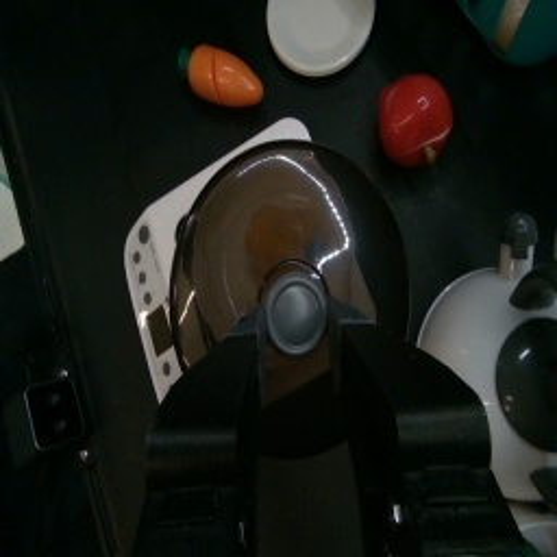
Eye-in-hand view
Measure longest side of the carrot at 223,79. Use cm. Answer in a sentence.
It's 9 centimetres long.

Who is nearer to the camera, the red tomato at 414,116 or the kettle at 512,327? Answer in a sentence.
That would be the kettle.

The carrot at 223,79 is how far from the camera? Use cm. Answer in a sentence.
I'd estimate 31 centimetres.

From where this photo was taken, how far away is the white plate at 329,27? Use cm. Tell me briefly.
Somewhere near 32 centimetres.

